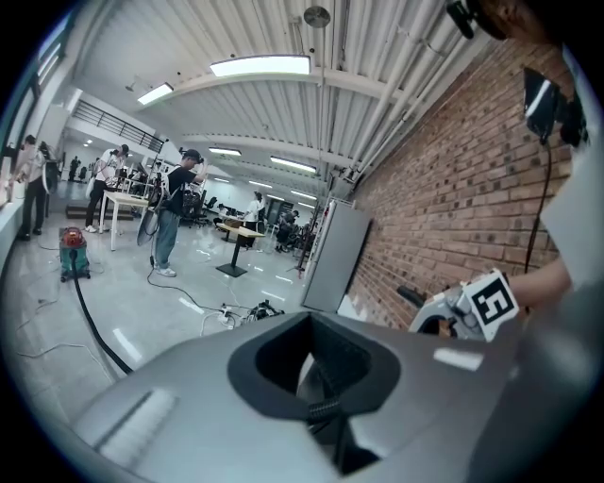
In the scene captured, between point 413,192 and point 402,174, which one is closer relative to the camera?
point 413,192

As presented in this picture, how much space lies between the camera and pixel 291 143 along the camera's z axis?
114.21 inches

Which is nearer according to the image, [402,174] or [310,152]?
[402,174]

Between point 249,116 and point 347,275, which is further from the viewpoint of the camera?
point 249,116

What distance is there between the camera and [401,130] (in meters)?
1.35

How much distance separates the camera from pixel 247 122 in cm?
234.3

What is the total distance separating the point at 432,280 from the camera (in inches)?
22.23

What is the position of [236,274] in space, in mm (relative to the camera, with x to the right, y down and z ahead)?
(-1079, 516, 2063)

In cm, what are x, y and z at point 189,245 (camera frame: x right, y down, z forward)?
(-239.6, 7.8, 246.0)

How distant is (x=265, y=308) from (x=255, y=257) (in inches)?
87.75

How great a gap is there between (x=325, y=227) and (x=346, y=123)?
5.770 ft

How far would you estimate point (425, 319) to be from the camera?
184 millimetres

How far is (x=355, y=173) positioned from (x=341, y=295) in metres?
2.37

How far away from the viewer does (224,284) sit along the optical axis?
1.69 meters

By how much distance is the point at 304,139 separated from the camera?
102.98 inches

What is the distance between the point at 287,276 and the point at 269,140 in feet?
10.38

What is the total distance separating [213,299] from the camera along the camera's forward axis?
1324 mm
